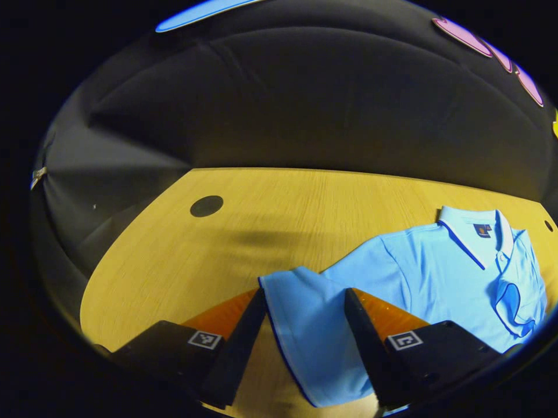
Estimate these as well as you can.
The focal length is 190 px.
> Need depth of point 246,248 from the camera. Give it in cm.
19.7 centimeters.
> As seen in the photo, which lies farther from the camera: point 258,175 or point 274,197?
Point 258,175.
> What's the distance between point 260,288 and point 165,160? Give it in cm.
33.2 centimeters.
> Roughly how much farther back than point 425,184 is point 165,160? Give it in cm.
7.2 centimeters.
> Figure out whether point 260,288 or point 170,132 is nearer the camera.
Point 260,288.
> Any idea how far point 170,132 is from point 274,197? Give it in cm.
22.8 centimeters.
> Distance, point 258,175 to point 425,184? Give it in cm.
28.8 centimeters.
